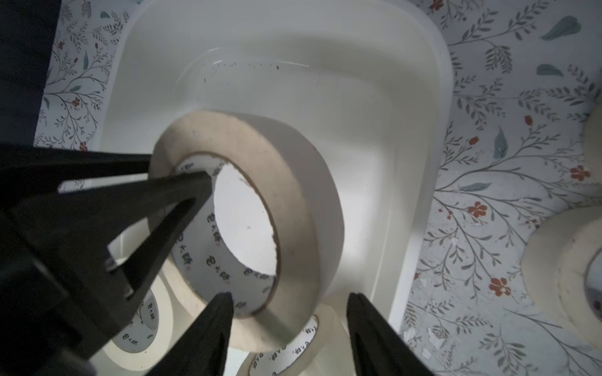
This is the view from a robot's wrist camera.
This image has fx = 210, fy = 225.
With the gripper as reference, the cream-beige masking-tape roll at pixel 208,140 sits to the left.
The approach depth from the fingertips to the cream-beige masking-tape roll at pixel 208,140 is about 1.2 in.
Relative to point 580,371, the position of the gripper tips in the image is higher.
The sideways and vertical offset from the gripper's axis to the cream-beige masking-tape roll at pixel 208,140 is 1.5 in left and 2.4 in up.
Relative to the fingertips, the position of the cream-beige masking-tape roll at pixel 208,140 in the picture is higher.
